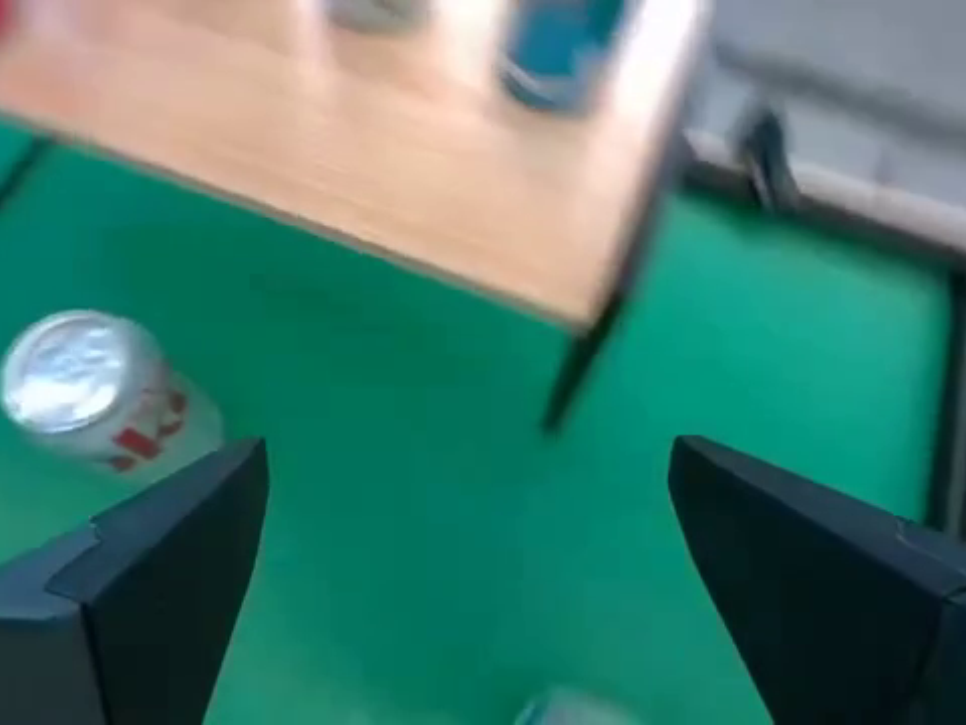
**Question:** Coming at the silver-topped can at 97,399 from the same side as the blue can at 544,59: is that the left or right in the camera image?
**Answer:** right

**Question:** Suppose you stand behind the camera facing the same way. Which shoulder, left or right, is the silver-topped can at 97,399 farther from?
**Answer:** right

